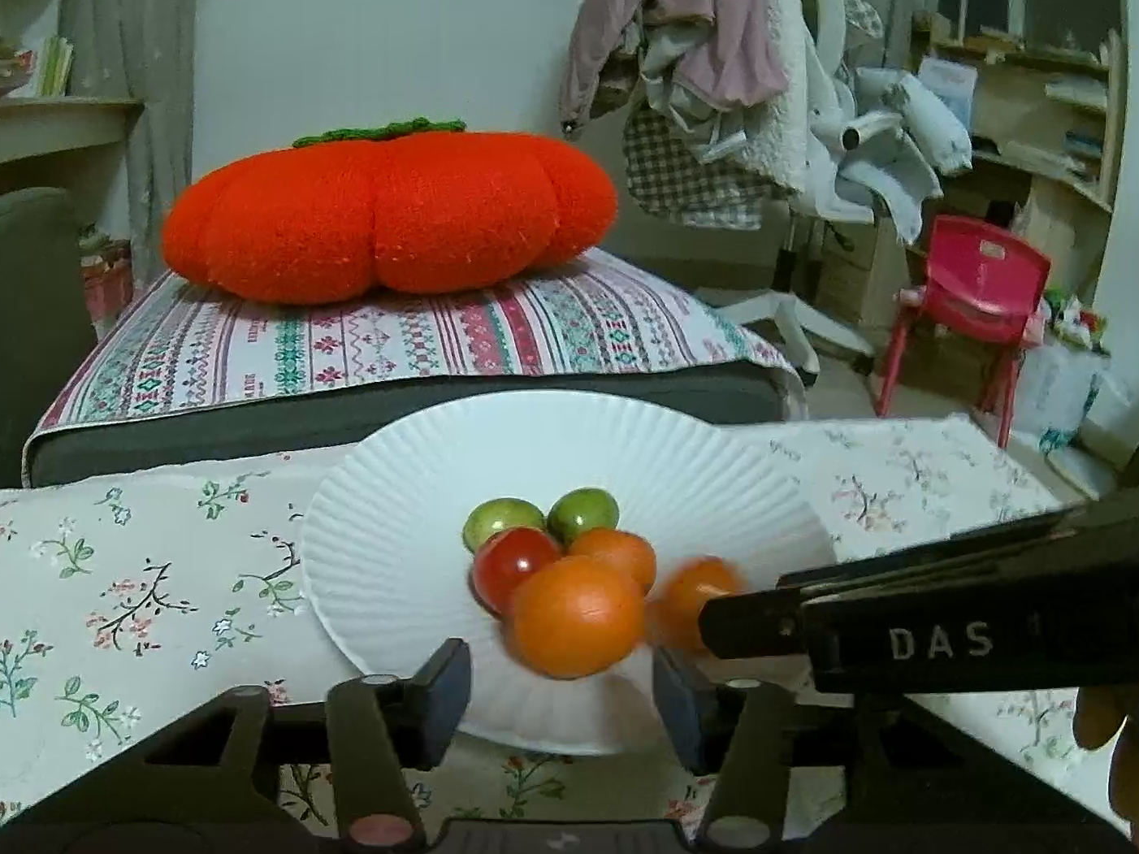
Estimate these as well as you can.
<question>Edge to edge, how wide is the small orange near (577, 613) in mm?</question>
<answer>45 mm.</answer>
<question>Is it the small orange near (577, 613) or the white ribbed plate near (387, 562) that's farther from the camera?</question>
<answer>The white ribbed plate.</answer>
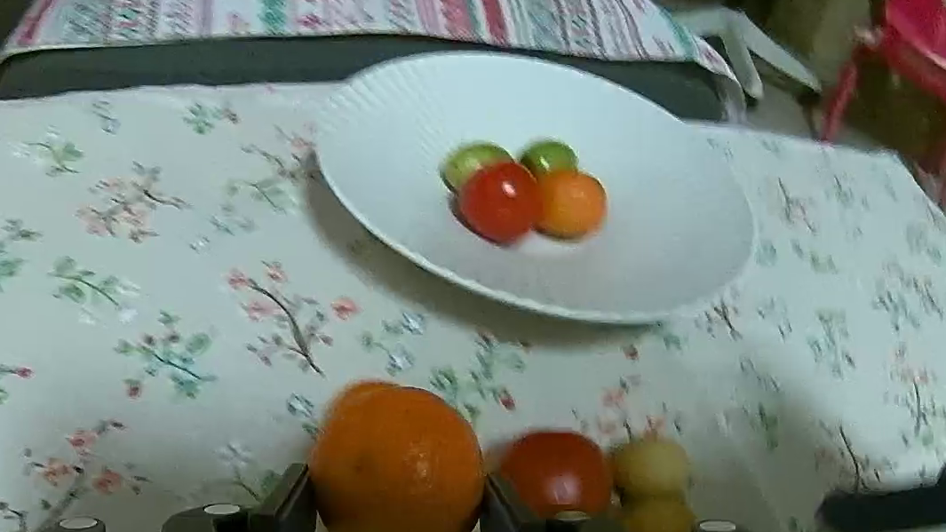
<question>Edge to edge, how wide is the red tomato near (496, 202) in mm?</question>
<answer>37 mm.</answer>
<question>Is it the white ribbed plate near (679, 230) or the orange fruit near (393, 466) that's farther from the camera?</question>
<answer>The white ribbed plate.</answer>
